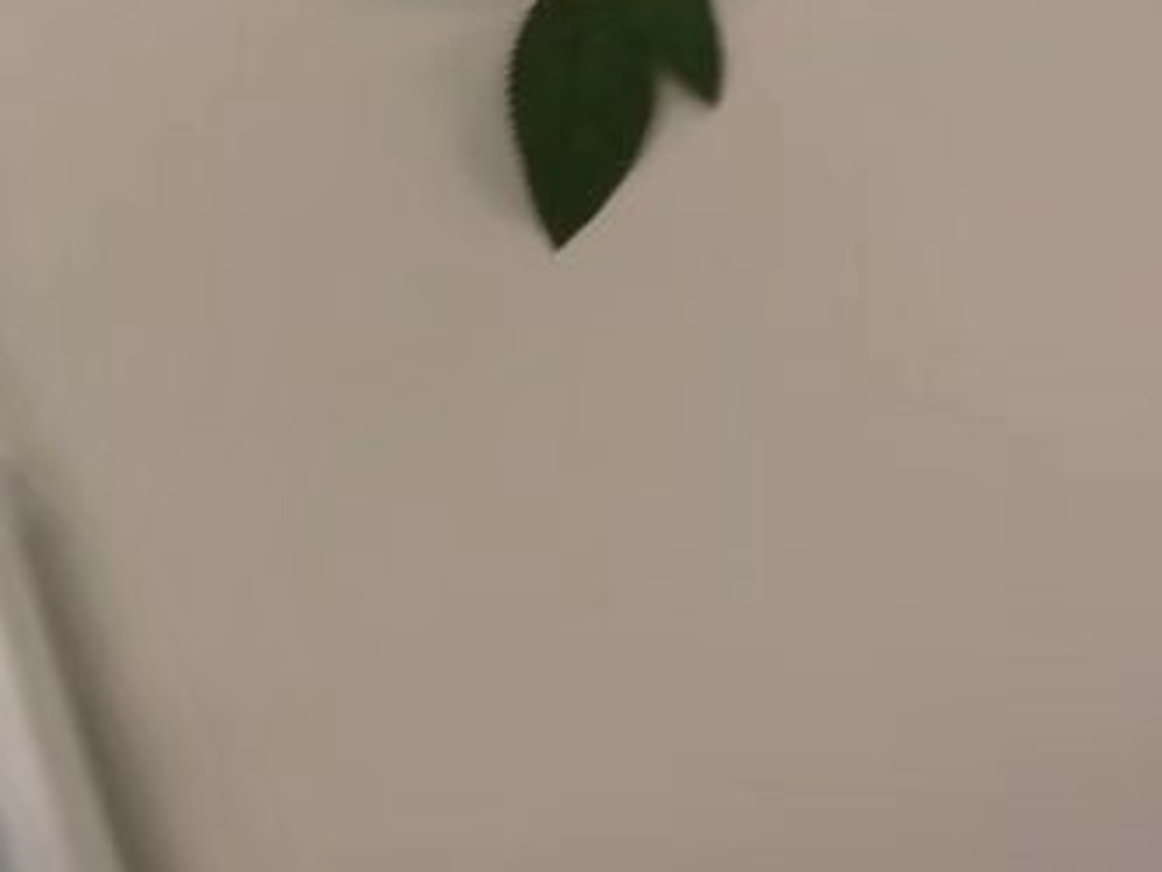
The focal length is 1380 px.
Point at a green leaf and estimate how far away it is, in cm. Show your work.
Pixel: (582, 96)
Opposite edges: (512, 117), (649, 117)
Size in pixels = 649 − 512 = 137 px
Actual size ≈ 4.0 cm
Distance = focal length × actual size / size in pixels = 1380 × 4.0 / 137 = 40.3 cm
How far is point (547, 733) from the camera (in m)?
0.339
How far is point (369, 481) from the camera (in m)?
0.361
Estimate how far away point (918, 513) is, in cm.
35.6
